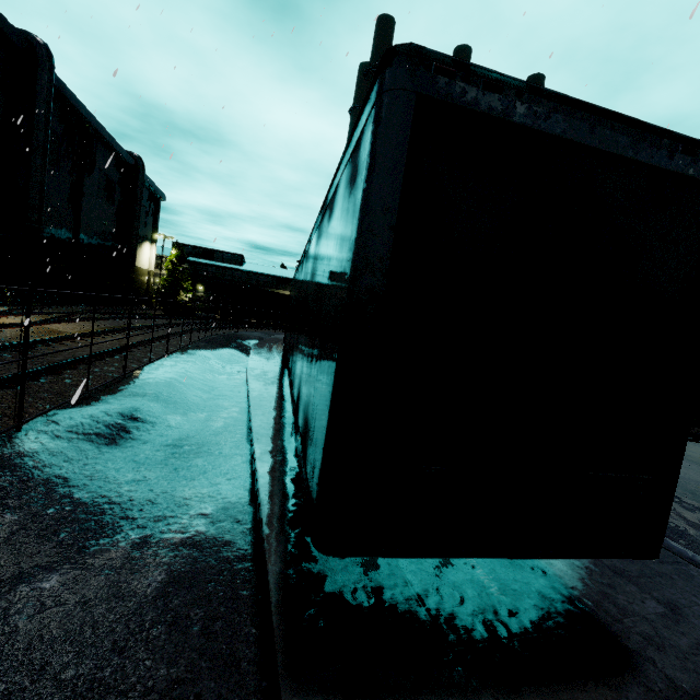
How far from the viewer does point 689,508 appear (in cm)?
668

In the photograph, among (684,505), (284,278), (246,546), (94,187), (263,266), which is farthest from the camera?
(263,266)

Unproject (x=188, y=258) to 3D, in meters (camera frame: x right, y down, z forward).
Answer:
(-25.02, -14.16, 54.28)

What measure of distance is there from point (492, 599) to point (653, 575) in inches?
87.6

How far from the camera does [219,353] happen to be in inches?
642

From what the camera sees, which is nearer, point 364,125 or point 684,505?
point 364,125

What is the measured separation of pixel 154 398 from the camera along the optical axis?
8070 mm

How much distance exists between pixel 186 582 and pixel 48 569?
128cm

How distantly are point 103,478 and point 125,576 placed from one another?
2.14 meters

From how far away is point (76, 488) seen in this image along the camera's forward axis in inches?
183

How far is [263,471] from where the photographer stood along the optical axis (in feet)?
16.1

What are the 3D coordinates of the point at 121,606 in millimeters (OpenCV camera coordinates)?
(-1981, 2228, 3041)

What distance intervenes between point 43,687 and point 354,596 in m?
2.20

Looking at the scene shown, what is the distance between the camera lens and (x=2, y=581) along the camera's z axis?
122 inches

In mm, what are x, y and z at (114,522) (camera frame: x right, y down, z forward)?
(-2760, 2017, 4098)

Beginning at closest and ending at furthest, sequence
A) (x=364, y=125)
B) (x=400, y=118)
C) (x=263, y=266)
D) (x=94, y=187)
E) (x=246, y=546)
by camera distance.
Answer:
1. (x=400, y=118)
2. (x=364, y=125)
3. (x=246, y=546)
4. (x=94, y=187)
5. (x=263, y=266)

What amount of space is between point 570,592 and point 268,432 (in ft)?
15.9

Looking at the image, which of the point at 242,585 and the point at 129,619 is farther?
the point at 242,585

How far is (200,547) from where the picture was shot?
12.8 ft

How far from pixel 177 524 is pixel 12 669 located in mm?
1836

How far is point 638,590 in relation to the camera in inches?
142

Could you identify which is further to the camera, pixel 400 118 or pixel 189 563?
pixel 189 563

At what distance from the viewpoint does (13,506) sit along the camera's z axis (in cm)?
401
